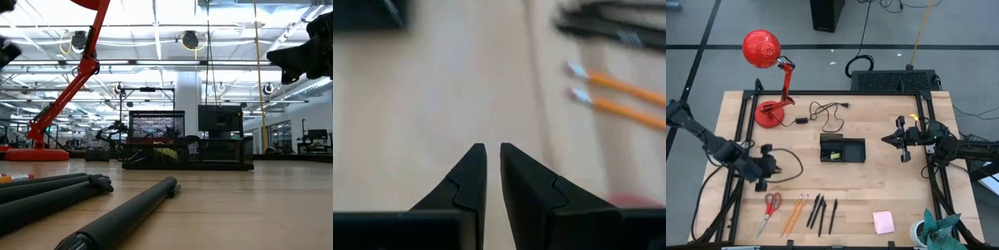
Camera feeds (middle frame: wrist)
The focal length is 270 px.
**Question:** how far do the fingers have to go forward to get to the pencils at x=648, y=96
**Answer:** 12.7 centimetres forward.

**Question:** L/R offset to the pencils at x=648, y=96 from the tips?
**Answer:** Around 15.3 centimetres right.

